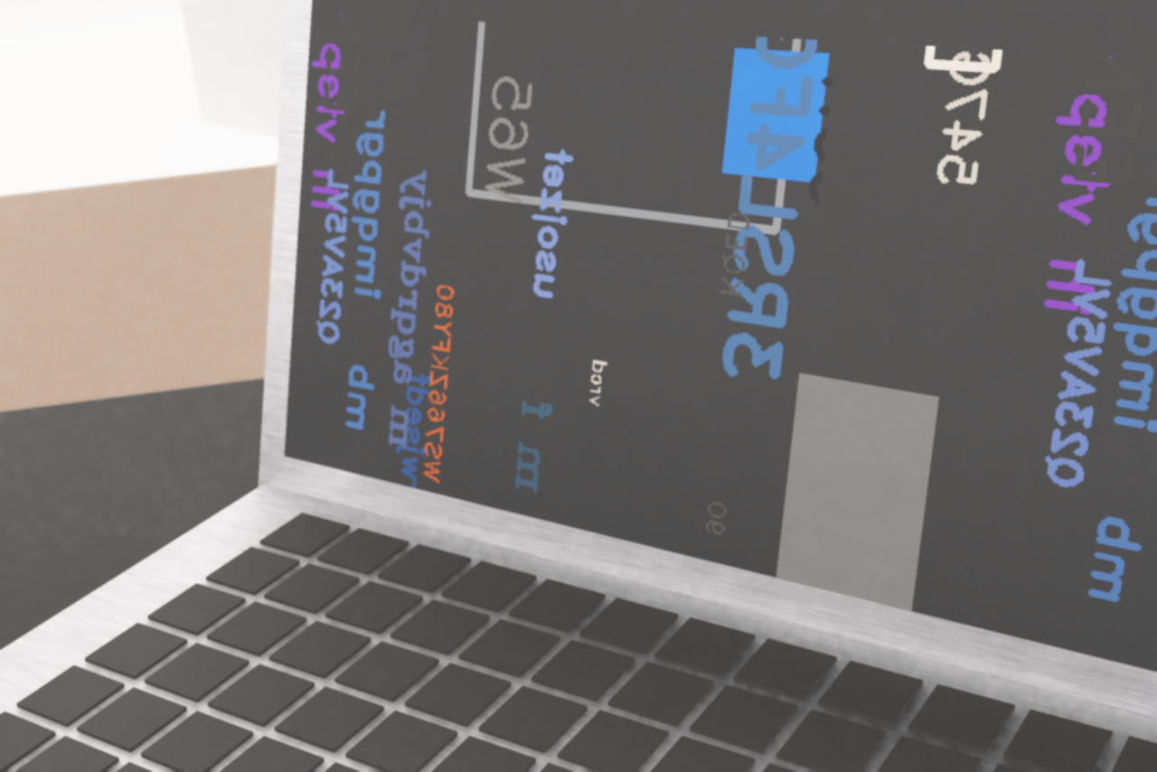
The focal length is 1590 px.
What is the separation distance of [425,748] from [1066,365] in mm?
147

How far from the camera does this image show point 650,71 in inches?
13.90

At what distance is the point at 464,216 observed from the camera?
384mm

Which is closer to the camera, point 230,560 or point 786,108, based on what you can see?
point 786,108

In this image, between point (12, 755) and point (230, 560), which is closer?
point (12, 755)

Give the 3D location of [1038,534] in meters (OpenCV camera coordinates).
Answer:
(0.092, 0.030, 0.316)

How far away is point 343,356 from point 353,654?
0.296 feet

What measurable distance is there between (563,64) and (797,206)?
0.221 ft

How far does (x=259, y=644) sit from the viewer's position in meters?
0.35

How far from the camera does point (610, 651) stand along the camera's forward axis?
0.34 metres

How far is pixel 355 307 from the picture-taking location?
405 millimetres

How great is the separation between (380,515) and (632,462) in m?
0.08

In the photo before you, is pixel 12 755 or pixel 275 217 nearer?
pixel 12 755

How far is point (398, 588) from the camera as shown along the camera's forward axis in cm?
37.3

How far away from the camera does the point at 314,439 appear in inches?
16.38

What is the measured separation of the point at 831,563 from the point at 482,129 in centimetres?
13.1

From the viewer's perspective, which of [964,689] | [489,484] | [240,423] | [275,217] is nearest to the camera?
[964,689]

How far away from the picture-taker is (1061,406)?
31.1 cm

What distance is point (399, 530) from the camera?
399 mm

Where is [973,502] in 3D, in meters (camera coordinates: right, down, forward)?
(0.080, 0.024, 0.322)

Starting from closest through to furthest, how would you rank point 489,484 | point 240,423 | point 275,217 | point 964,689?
point 964,689 → point 489,484 → point 275,217 → point 240,423

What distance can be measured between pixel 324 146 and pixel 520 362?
0.261ft

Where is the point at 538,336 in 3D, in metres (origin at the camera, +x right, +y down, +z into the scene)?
(-0.010, -0.012, 0.376)
